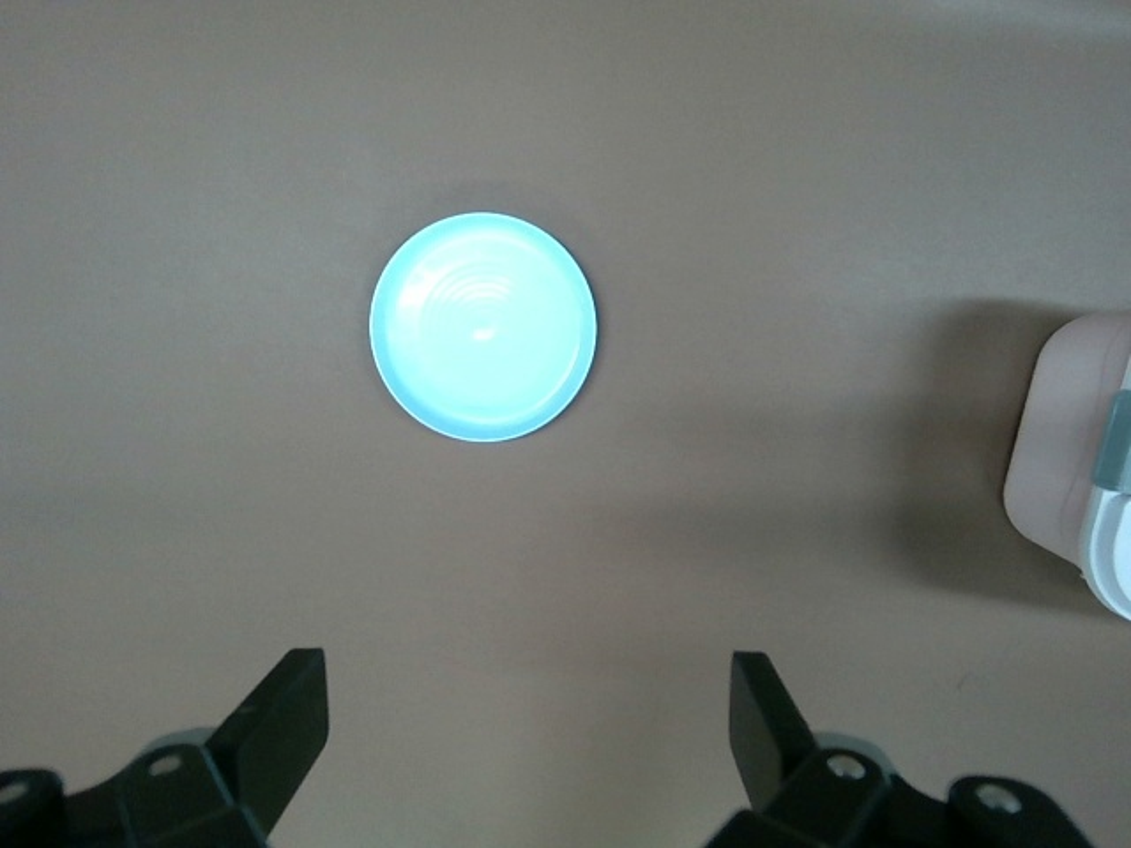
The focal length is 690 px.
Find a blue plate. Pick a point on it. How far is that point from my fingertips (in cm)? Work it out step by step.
Where the fingertips would meet: at (528, 690), depth ≈ 16.4 cm
Blue plate: at (481, 317), depth ≈ 56.9 cm
Ahead = object depth - fingertip depth = 56.9 - 16.4 = 40.5 cm
Right of the fingertips ≈ -6.4 cm
Down from the fingertips ≈ -15.7 cm
Straight-line distance = √(ahead² + right² + down²) = √(40.5² + (-6.4)² + (-15.7)²) = 43.9 cm
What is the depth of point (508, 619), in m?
0.610
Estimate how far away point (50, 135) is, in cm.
56.0
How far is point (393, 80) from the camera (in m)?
0.551
